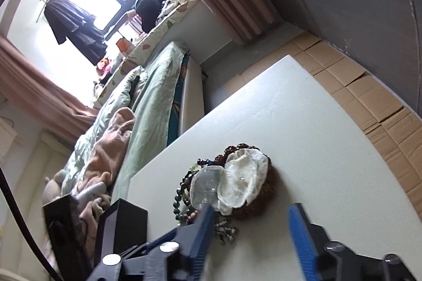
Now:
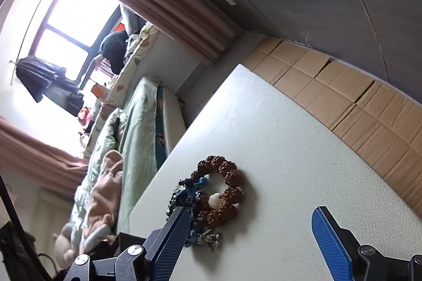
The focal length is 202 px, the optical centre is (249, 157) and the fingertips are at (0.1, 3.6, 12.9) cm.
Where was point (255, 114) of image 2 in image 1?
[298, 112]
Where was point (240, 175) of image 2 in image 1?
[273, 172]
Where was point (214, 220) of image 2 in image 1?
[237, 213]
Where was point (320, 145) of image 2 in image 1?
[358, 155]
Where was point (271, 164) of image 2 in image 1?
[307, 166]
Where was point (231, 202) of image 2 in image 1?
[260, 199]
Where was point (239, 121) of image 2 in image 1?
[279, 114]
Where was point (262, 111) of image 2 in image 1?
[306, 111]
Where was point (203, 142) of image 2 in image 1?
[233, 125]
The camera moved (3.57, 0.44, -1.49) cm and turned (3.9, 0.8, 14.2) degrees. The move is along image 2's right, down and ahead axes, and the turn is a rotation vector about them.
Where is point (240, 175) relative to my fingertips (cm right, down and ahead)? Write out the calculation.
Match in image 1: (273, 172)
Lens distortion: small
Corrected for the turn = (273, 172) rotated by (-3.9, -0.8, -14.2) degrees = (275, 180)
Parallax in x = 275 - 240 = 35 px
Pixels from centre = 275 - 249 = 26 px
Depth = (focal length · move right - pixels from centre · move ahead) / parallax = (202 · 3.57 - 26 · (-1.49)) / 35 = (721.14 - (-38.74)) / 35 = 759.88 / 35 = 21.7 cm
Right of the camera = (x - centre x) · depth / focal length = (240 - 249) · 21.7 / 202 = -1.0 cm
Down from the camera = (y - centre y) · depth / focal length = (175 - 157) · 21.7 / 202 = 1.9 cm
Offset = (right, down, depth) - fingertips = (-1.0, 1.9, 21.7) - (0.1, 3.6, 12.9) = (-1.1, -1.7, 8.8) cm
Would closing now pinch that exact spot? no
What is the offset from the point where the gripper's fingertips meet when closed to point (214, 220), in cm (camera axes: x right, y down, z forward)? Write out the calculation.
Match in image 1: (237, 213)
Lens distortion: small
Corrected for the turn = (237, 213) rotated by (-3.9, -0.8, -14.2) degrees = (250, 230)
Parallax in x = 250 - 214 = 36 px
Pixels from centre = 250 - 249 = 1 px
Depth = (focal length · move right - pixels from centre · move ahead) / parallax = (202 · 3.57 - 1 · (-1.49)) / 36 = (721.14 - (-1.49)) / 36 = 722.63 / 36 = 20.1 cm
Right of the camera ≈ -3.6 cm
Down from the camera ≈ 6.6 cm
Offset = (right, down, depth) - fingertips = (-3.6, 6.6, 20.1) - (0.1, 3.6, 12.9) = (-3.7, 3.0, 7.2) cm
Would closing now pinch that exact spot? no
